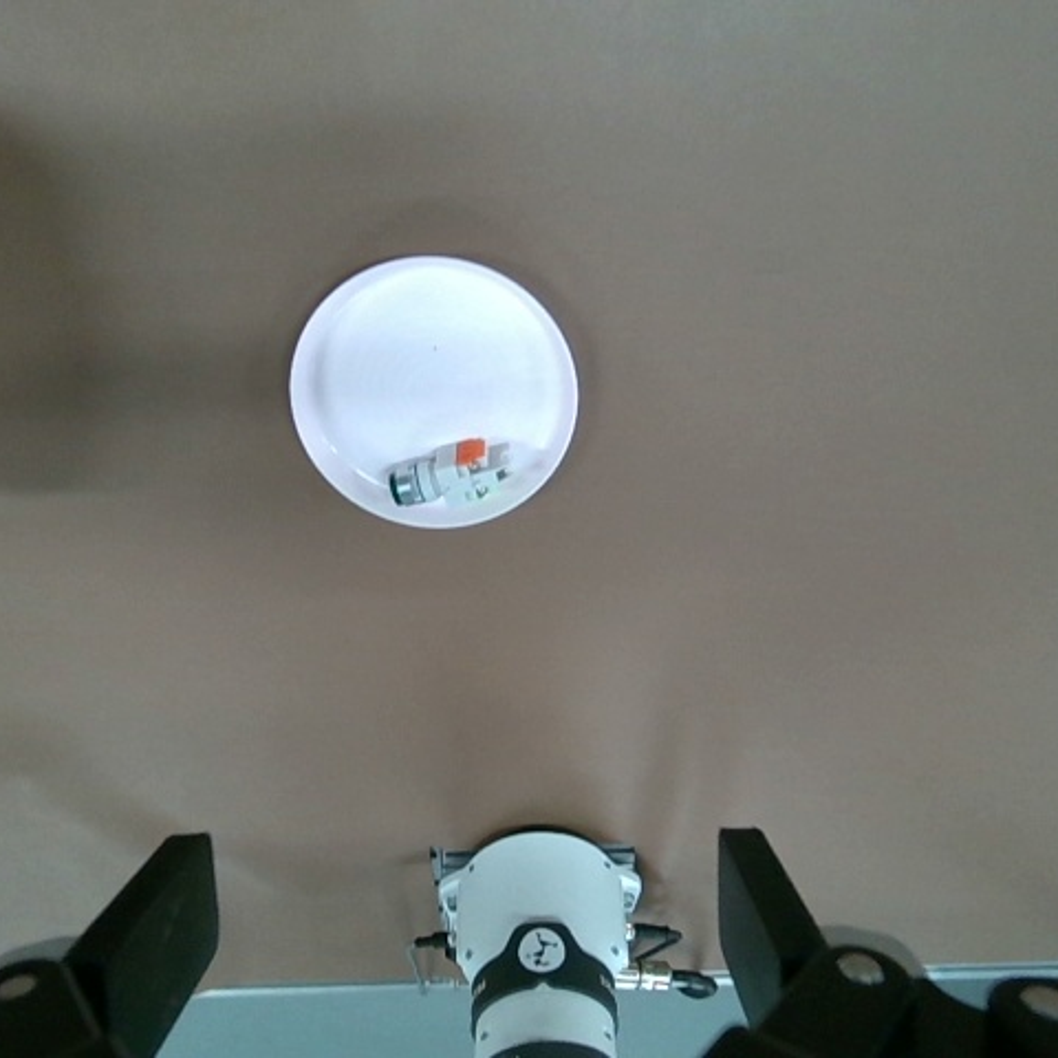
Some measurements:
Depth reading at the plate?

0.549 meters

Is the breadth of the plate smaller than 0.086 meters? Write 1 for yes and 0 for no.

0

